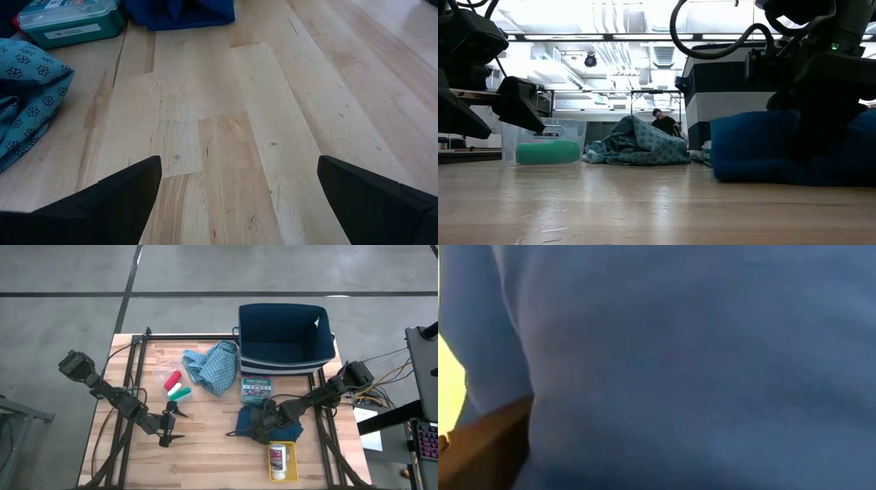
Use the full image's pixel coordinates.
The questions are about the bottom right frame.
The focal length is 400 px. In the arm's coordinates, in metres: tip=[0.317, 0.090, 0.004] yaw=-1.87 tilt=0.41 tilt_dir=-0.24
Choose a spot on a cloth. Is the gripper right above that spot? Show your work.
Cloth: at (722, 485)
Spot straight below the gripper: (723, 403)
Error right in the picture: about -0.003 m
Error up in the picture: about -0.006 m
Picture right, in the arm's axes = (cos(yaw), sin(yaw)) = (cos(-1.87), sin(-1.87)) = (-0.295, -0.956)
Picture up, in the arm's axes = (-sin(yaw), cos(yaw)) = (0.956, -0.295)
Move = error right * picture right + error up * picture up = -0.003 * (-0.295, -0.956) + (-0.006) * (0.956, -0.295) = (-0.005, 0.005) m
New position = tip + move = (0.317, 0.090) + (-0.005, 0.005) = (0.312, 0.095) m
Distance to move = sqrt((-0.005)^2 + 0.005^2) = 0.007 m
Lined up (within 0.02 m)? 0.007 < 0.02, so yes
